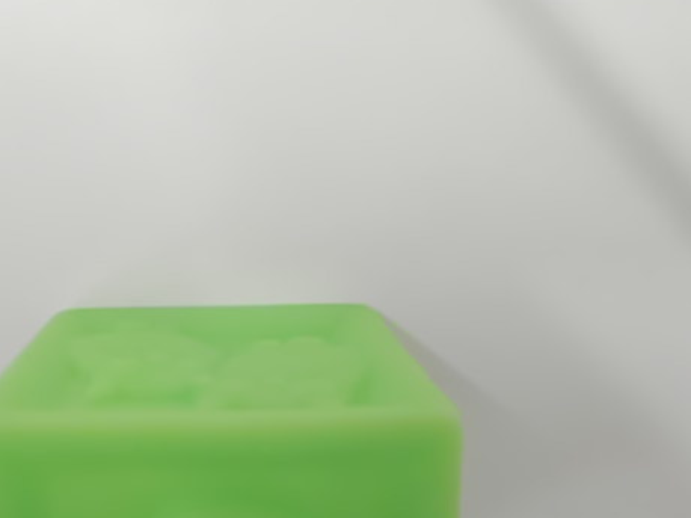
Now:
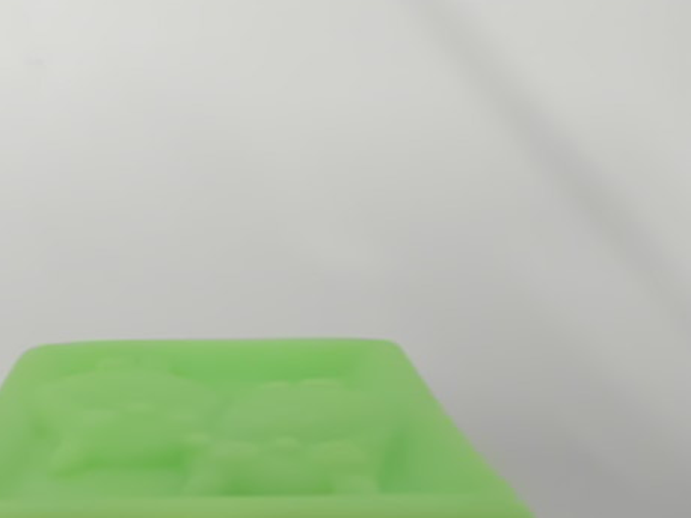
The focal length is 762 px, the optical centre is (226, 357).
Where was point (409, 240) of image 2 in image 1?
[588, 313]
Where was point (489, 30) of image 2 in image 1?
out of view
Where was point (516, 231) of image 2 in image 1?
out of view
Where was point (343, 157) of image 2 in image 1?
[475, 163]
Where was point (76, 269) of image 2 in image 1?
out of view
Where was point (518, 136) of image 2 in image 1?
out of view
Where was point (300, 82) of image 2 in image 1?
[401, 21]
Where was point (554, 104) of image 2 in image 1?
out of view
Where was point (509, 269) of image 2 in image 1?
out of view
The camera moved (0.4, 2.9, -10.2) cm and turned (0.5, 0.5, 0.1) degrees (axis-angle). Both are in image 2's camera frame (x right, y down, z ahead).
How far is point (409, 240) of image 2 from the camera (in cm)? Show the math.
In image 1: (588, 313)
Lens distortion: small
Corrected for the turn = (588, 313) rotated by (-0.5, -0.5, -0.1) degrees = (580, 319)
Shift in x = 580 - 409 = 171 px
Pixels from centre = 580 - 226 = 354 px
Depth = (focal length * move right - pixels from centre * move ahead) / shift = (762 * 0.4 - 354 * (-10.2)) / 171 = (304.8 - (-3610.8)) / 171 = 3915.6 / 171 = 22.9 cm
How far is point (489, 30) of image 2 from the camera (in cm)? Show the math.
In image 1: out of view, so can't triangulate
Depth by eye: about 21.4 cm
